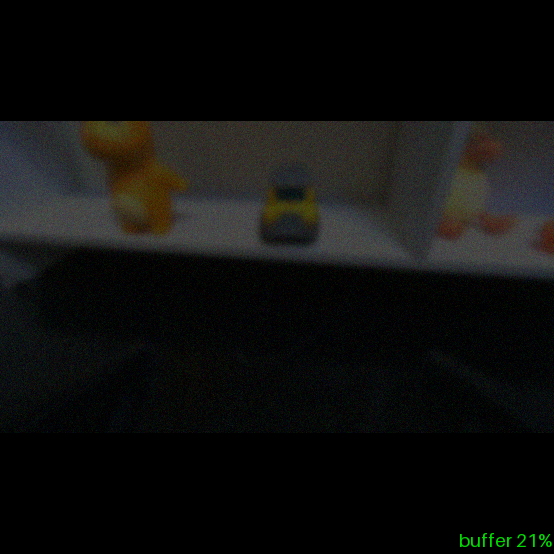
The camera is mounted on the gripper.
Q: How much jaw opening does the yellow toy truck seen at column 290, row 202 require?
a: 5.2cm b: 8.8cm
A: a
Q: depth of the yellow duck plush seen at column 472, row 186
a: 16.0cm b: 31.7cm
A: b
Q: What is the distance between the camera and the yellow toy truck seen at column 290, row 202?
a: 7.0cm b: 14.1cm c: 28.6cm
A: c
